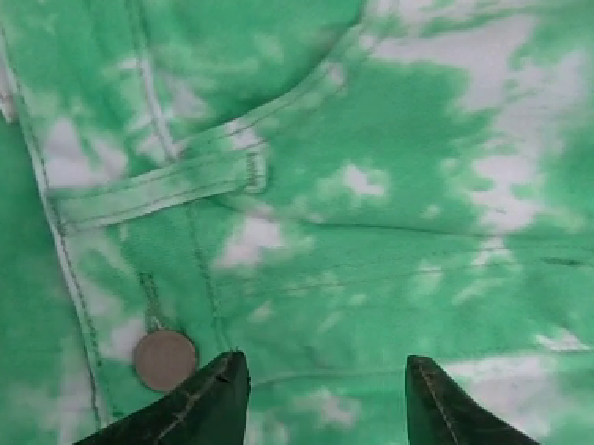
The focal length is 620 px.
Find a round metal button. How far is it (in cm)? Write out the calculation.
Location: (163, 360)
Edge pixels: (141, 381), (187, 336)
Apparent size = √((187 - 141)² + (381 - 336)²) = 64 px
True size ≈ 1.9 cm
Distance = focal length · true size / apparent size = 620 · 1.9 / 64 = 18.4 cm
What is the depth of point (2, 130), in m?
0.171
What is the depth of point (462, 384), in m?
0.202
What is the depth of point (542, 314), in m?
0.203
